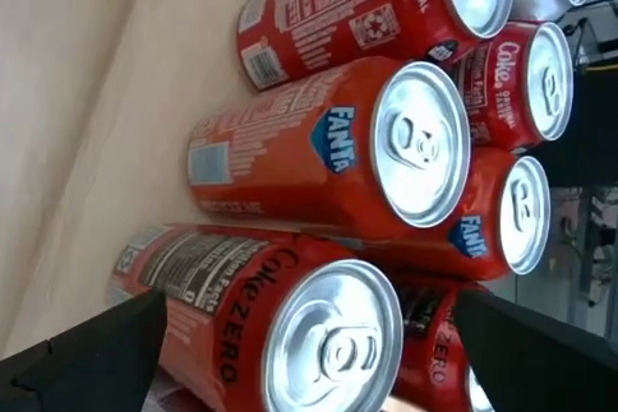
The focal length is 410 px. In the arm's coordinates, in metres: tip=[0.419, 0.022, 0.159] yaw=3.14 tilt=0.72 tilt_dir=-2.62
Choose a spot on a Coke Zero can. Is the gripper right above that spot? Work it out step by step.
Coke Zero can: pixel (286, 334)
Where the gripper would land: (314, 302)
Error right in the picture ~ -0.008 m
Error up in the picture ~ -0.008 m
Picture right, in the arm's axes = (cos(yaw), sin(yaw)) = (cos(3.14), sin(3.14)) = (-1.000, 0.002)
Picture up, in the arm's axes = (-sin(yaw), cos(yaw)) = (-0.002, -1.000)
Move = error right * picture right + error up * picture up = -0.008 * (-1.000, 0.002) + (-0.008) * (-0.002, -1.000) = (0.008, 0.008) m
Goal = tip + move = (0.419, 0.022) + (0.008, 0.008) = (0.427, 0.030) m
Distance to move = sqrt(0.008**2 + 0.008**2) = 0.011 m
Lined up (within 0.02 m)? 0.011 < 0.02, so yes
